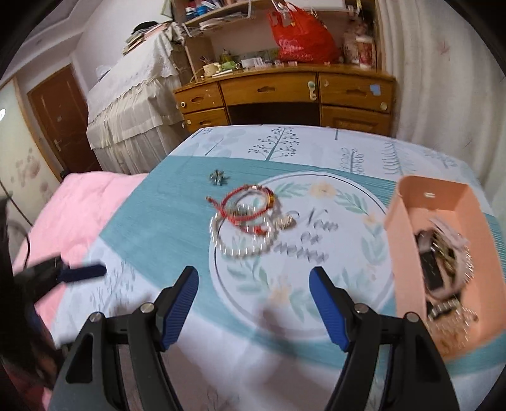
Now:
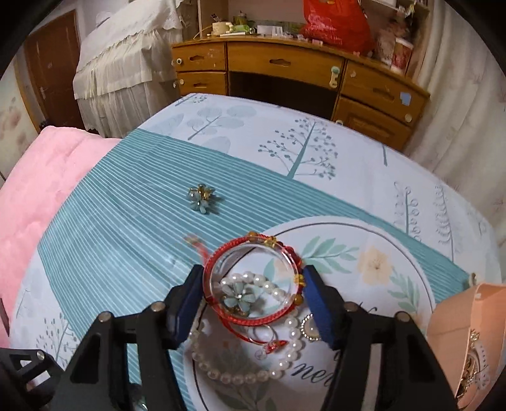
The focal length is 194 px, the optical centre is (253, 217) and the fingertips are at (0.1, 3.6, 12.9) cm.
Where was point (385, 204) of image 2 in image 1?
[332, 160]
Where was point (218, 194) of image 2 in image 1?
[226, 176]
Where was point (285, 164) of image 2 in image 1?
[264, 155]
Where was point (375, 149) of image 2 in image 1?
[329, 133]
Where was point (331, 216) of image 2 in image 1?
[292, 172]
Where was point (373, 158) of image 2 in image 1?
[326, 138]
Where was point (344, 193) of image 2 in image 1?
[301, 161]
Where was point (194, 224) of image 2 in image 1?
[215, 191]
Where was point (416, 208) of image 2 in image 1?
[361, 158]
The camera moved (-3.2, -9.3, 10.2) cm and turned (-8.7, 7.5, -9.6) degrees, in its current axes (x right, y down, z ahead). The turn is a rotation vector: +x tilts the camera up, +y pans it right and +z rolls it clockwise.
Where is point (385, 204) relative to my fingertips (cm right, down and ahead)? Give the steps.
Same point in image 1: (332, 160)
Lens distortion: too large to triangulate
Depth ≈ 15.8 cm
Right of the camera ≈ 12.9 cm
Down from the camera ≈ -1.3 cm
Offset = (right, down, depth) - fingertips = (12.9, -1.3, 15.8) - (0.1, 3.6, 12.9) = (12.8, -4.9, 2.9) cm
Between the fingers? no
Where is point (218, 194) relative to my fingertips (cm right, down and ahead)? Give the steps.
Same point in image 1: (226, 176)
Lens distortion: small
Without the rotation = (226, 176) rotated by (8.7, -7.5, 9.6) degrees = (208, 136)
Disparity in y = 136 - 194 = -58 px
Pixels from centre = 136 - 217 = -81 px
Depth = (focal length · move down - pixels from centre · move ahead) / disparity = (194 · (-9.3) - (-81) · 10.2) / (-58) = (-1804.2 - (-826.2)) / (-58) = -978 / (-58) = 16.9 cm
Right of the camera = (x - centre x) · depth / focal length = (218 - 253) · 16.9 / 194 = -3.0 cm
Down from the camera = (y - centre y) · depth / focal length = (194 - 217) · 16.9 / 194 = -2.0 cm
Offset = (right, down, depth) - fingertips = (-3.0, -2.0, 16.9) - (0.1, 3.6, 12.9) = (-3.1, -5.6, 4.0) cm
Between the fingers? no
